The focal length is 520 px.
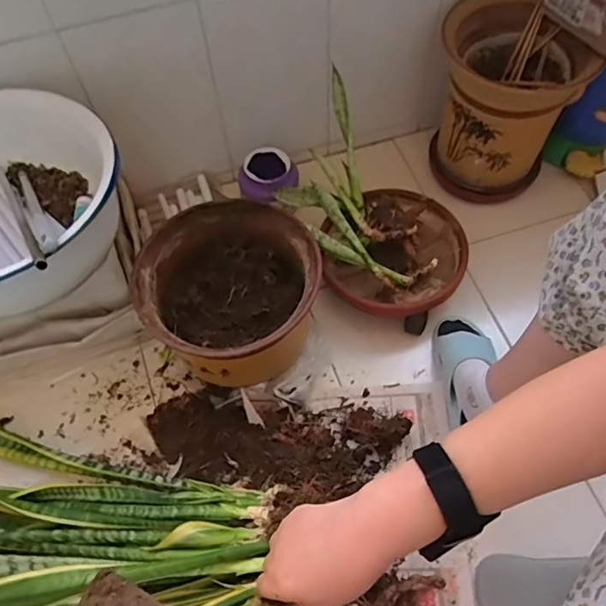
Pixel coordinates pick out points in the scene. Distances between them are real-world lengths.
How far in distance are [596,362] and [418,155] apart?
0.915m

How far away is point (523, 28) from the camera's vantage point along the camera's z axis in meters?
1.088

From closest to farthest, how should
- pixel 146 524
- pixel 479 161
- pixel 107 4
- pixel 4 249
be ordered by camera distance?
pixel 146 524
pixel 4 249
pixel 107 4
pixel 479 161

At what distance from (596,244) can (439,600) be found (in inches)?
19.77

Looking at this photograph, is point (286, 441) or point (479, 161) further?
point (479, 161)

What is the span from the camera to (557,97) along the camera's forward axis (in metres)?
0.930

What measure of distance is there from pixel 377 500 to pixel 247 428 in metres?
0.473

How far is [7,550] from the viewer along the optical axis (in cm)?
61.7

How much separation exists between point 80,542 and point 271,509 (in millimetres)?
250

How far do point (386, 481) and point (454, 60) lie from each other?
0.801m

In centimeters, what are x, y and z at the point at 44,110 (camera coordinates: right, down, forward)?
(-35.8, -25.0, 80.0)

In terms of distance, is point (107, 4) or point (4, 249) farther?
point (107, 4)

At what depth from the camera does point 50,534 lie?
0.616 m

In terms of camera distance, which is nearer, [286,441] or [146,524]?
[146,524]

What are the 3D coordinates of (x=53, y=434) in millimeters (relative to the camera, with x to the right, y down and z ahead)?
(-408, 224, 825)

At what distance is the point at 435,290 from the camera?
2.993ft

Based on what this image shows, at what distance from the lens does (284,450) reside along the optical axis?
74.9cm

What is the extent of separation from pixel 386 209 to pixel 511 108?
263 millimetres

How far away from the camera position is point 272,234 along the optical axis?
2.795 feet

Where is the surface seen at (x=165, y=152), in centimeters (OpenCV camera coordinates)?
(-27.1, -27.6, 111.5)

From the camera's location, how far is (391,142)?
1.220m

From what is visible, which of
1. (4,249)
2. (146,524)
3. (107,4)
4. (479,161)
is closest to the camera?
(146,524)

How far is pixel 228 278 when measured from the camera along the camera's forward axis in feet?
2.787
